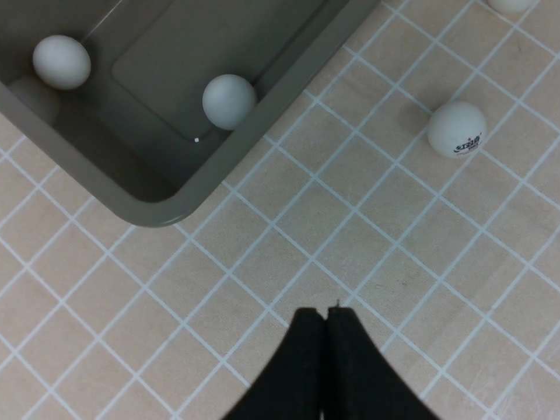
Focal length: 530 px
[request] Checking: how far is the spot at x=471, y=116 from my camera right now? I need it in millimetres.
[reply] approx. 350 millimetres
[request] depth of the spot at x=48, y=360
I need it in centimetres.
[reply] approx. 39.0 centimetres
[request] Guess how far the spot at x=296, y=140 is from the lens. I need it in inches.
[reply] approx. 15.8 inches
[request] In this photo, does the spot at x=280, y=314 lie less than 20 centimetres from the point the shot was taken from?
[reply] no
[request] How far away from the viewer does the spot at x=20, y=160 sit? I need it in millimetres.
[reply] approx. 429 millimetres
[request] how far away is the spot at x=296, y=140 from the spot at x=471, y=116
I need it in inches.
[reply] approx. 5.1 inches
